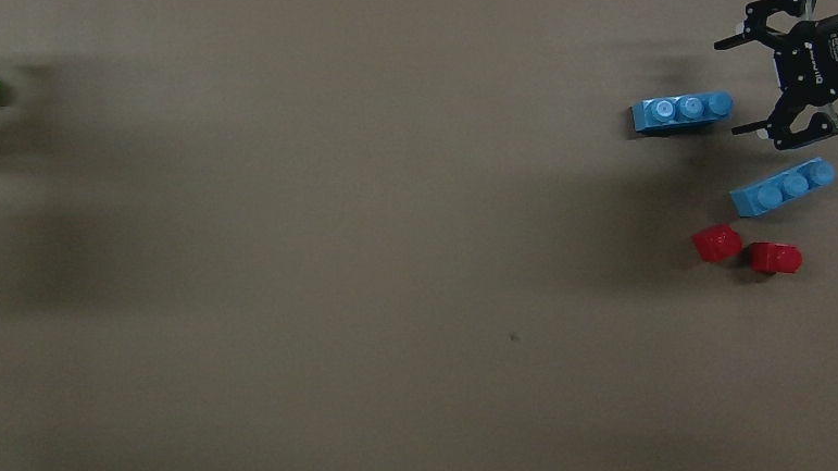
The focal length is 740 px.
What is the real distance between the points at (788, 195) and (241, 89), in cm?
61.6
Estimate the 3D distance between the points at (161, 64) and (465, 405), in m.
0.522
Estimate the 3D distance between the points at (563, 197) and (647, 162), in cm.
10.5
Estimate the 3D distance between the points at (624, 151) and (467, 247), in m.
0.211
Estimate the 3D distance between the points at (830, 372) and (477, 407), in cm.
39.6
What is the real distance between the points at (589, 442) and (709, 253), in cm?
24.6
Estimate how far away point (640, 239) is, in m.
0.847
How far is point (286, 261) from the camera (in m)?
0.848
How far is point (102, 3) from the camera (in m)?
0.880
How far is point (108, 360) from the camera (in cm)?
83.1
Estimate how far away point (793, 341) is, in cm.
83.7
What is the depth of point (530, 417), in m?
0.821
